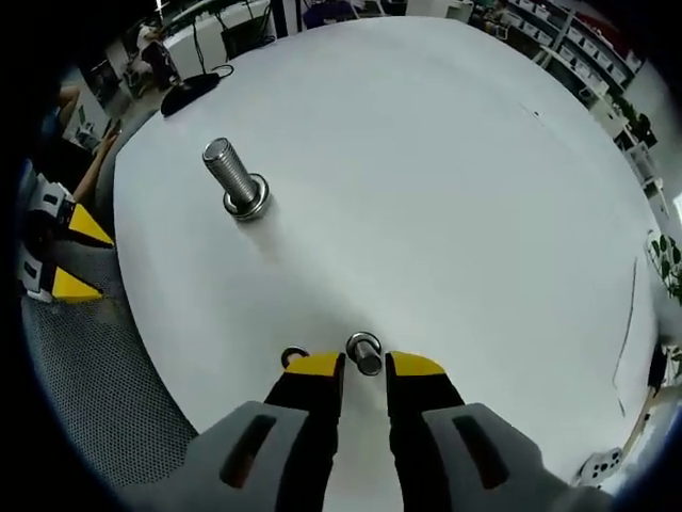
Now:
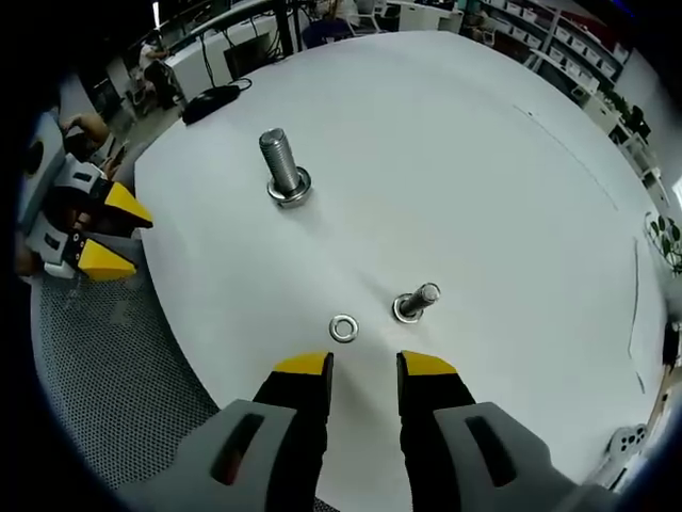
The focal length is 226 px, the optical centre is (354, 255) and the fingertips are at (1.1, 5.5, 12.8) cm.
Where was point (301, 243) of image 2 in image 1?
[258, 260]
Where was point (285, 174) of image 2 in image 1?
[238, 186]
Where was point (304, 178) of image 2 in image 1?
[261, 187]
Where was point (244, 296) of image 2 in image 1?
[205, 317]
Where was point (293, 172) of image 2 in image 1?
[247, 183]
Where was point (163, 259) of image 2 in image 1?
[136, 270]
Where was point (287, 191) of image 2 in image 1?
[243, 203]
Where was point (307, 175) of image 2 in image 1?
[265, 183]
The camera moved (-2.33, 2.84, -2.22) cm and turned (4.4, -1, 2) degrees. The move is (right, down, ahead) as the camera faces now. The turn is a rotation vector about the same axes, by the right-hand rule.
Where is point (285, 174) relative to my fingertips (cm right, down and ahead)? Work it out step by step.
Match in image 1: (238, 186)
Lens distortion: too large to triangulate
Depth by eye ≈ 15.3 cm
Right of the camera ≈ -5.1 cm
Down from the camera ≈ -5.9 cm
From the fingertips = (right, down, depth) - fingertips = (-5.1, -5.9, 15.3) - (1.1, 5.5, 12.8) = (-6.2, -11.4, 2.5) cm
Would closing now pinch that exact spot? no
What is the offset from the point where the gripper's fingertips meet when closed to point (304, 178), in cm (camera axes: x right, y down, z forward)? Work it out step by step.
Match in image 1: (261, 187)
Lens distortion: too large to triangulate
Depth by eye ≈ 17.3 cm
Right of the camera ≈ -4.1 cm
Down from the camera ≈ -6.2 cm
From the fingertips = (right, down, depth) - fingertips = (-4.1, -6.2, 17.3) - (1.1, 5.5, 12.8) = (-5.2, -11.7, 4.5) cm
Would closing now pinch that exact spot? no
